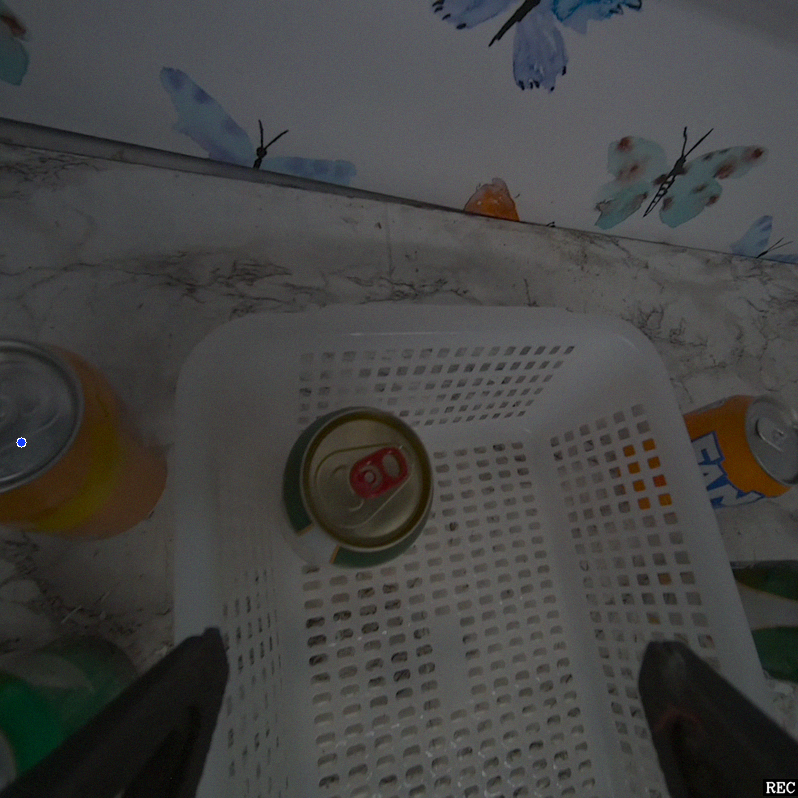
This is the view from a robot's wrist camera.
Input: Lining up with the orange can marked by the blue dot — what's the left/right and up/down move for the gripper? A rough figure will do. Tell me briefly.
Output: It needs 14 centimetres left and 1 centimetre up.
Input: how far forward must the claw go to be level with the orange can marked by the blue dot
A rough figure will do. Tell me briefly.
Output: 7 centimetres more.
